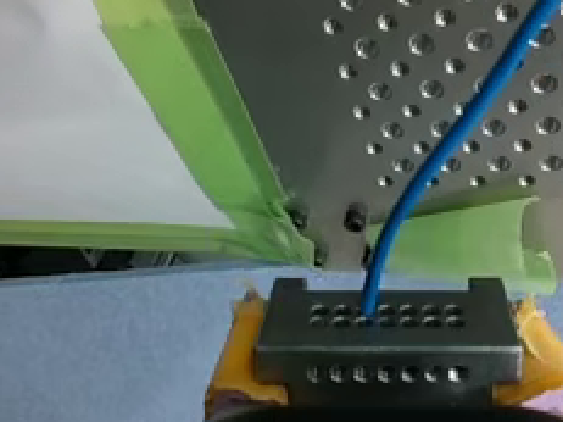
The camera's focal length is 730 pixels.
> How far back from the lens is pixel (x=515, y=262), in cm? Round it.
31
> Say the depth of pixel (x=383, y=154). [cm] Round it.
30
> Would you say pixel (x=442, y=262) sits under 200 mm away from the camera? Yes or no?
no
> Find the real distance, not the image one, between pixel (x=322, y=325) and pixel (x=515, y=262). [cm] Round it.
22
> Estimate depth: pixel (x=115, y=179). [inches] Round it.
15
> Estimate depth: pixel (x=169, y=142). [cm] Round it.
34
